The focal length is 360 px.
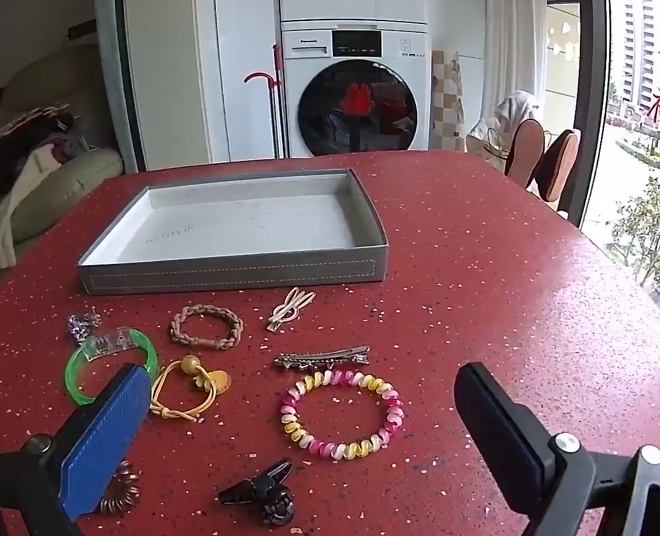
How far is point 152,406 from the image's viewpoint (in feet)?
0.650

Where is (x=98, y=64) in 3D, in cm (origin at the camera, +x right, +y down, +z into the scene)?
(-105.8, -95.6, 122.2)

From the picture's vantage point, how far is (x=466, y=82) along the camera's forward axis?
1.447 m

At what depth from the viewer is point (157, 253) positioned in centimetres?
36.1

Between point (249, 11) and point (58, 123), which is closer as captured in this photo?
point (58, 123)

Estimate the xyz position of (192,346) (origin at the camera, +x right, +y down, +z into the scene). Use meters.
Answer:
(-0.103, 0.060, 0.253)

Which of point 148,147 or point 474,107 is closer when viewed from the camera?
point 148,147

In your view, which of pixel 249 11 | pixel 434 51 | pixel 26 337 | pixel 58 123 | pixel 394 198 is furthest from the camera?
pixel 434 51

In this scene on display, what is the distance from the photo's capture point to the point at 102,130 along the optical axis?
1.208 meters

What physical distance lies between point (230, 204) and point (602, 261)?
0.486 meters

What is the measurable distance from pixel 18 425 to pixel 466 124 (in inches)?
70.58

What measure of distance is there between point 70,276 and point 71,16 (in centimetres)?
224.1

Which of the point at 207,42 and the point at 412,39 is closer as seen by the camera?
the point at 207,42

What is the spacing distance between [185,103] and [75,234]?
0.831 meters

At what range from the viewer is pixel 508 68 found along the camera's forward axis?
1.097 meters

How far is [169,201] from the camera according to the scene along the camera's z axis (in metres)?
0.468

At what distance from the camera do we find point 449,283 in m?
0.318

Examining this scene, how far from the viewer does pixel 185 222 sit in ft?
1.390

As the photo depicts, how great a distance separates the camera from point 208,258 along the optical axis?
0.953ft

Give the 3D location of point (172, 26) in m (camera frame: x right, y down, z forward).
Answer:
(-0.504, -0.802, 0.909)

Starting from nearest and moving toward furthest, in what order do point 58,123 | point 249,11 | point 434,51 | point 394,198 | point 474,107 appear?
1. point 394,198
2. point 58,123
3. point 249,11
4. point 434,51
5. point 474,107

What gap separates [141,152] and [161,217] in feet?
3.044

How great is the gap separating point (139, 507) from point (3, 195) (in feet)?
4.147
